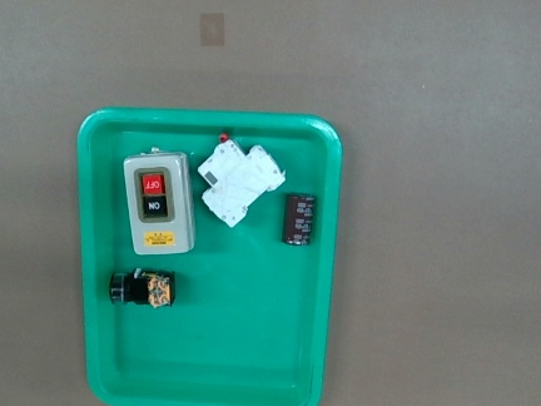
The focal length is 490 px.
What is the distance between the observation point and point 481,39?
0.489m

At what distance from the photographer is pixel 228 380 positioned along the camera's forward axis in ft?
1.799

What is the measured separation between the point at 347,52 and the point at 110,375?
432 mm

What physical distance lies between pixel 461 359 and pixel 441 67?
0.314 meters

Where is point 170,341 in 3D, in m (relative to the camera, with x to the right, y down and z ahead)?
(-0.115, 0.159, 0.541)

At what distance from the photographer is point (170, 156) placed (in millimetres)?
464

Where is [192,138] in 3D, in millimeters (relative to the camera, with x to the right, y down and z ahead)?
(-81, -65, 503)

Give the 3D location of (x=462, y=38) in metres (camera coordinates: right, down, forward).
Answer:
(0.182, -0.156, 0.489)

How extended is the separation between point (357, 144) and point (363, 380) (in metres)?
0.266

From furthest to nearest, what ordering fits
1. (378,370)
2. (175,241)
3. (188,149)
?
(378,370)
(188,149)
(175,241)

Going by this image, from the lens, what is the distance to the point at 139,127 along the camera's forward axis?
1.619 ft

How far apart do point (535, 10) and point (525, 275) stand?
260 millimetres

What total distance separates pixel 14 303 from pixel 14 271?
0.040 m

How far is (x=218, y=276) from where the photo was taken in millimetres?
528

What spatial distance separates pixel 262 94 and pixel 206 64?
6.3cm

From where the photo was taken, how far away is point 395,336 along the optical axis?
21.21 inches

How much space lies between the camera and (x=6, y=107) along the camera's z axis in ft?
1.648

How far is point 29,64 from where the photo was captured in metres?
0.495

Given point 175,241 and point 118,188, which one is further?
point 118,188

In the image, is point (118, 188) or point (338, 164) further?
point (118, 188)

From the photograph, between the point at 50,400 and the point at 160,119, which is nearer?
the point at 160,119

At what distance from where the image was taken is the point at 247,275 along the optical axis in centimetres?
52.8

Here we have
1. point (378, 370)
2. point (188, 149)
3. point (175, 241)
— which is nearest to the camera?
point (175, 241)
